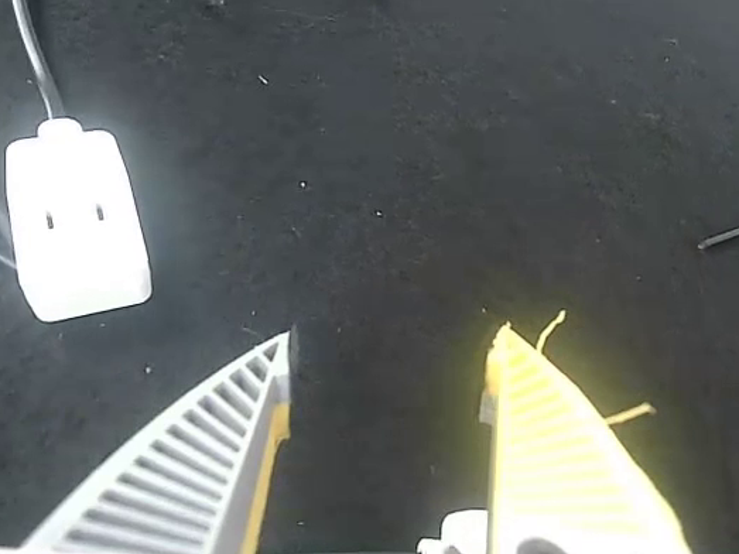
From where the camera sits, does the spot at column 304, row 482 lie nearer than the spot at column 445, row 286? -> yes
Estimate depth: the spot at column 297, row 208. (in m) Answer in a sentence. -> The estimated depth of the spot at column 297, row 208 from the camera is 0.212 m.
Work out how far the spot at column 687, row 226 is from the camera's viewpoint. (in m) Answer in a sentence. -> The range from the camera to the spot at column 687, row 226 is 0.256 m.
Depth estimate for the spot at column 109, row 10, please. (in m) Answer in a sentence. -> The spot at column 109, row 10 has a depth from the camera of 0.227 m.
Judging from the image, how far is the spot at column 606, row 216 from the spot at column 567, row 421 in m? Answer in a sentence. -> The segment joining the spot at column 606, row 216 and the spot at column 567, row 421 has a length of 0.159 m.
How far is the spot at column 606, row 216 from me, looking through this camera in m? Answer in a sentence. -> The depth of the spot at column 606, row 216 is 0.247 m.
